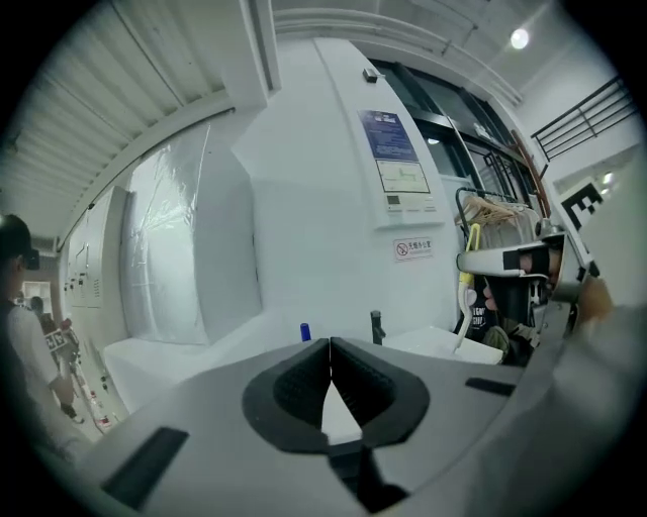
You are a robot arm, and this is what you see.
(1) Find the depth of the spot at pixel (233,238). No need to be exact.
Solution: ~0.50 meters.
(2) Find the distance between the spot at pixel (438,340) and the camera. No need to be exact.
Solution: ~0.54 meters.
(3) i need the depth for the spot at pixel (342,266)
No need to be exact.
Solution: ~0.71 meters.
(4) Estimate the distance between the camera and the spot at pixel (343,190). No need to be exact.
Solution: ~0.75 meters.
